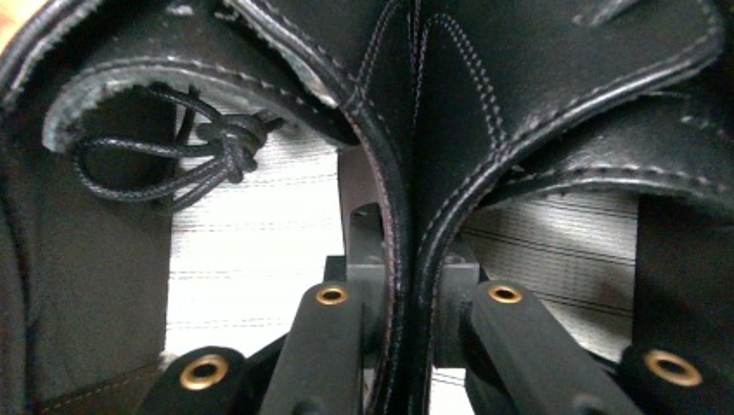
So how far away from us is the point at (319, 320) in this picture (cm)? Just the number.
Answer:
6.7
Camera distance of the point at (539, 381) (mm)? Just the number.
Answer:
54
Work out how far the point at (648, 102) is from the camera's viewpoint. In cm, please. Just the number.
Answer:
6.1
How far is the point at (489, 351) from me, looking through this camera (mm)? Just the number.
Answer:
65
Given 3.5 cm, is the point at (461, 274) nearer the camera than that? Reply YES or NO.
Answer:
NO.
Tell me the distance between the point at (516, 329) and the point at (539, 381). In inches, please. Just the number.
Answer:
0.5
